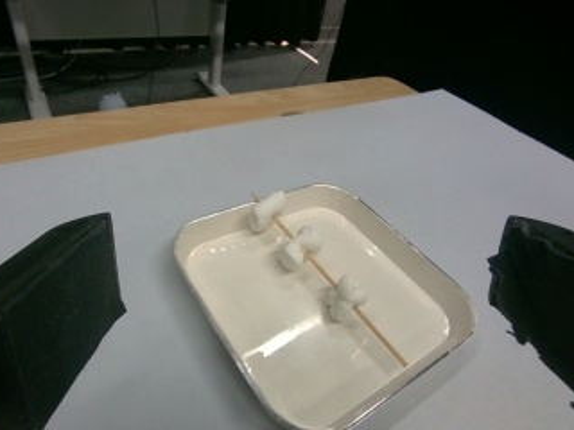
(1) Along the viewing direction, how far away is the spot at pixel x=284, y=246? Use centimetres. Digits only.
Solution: 25.3
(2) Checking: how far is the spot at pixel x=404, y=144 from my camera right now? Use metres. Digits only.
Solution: 0.428
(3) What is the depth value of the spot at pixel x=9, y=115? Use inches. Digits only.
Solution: 54.8
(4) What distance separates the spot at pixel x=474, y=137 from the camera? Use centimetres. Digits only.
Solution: 47.6
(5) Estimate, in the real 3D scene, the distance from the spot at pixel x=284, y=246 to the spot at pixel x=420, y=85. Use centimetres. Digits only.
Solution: 95.4
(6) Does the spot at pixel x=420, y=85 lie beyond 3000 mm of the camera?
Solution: nope
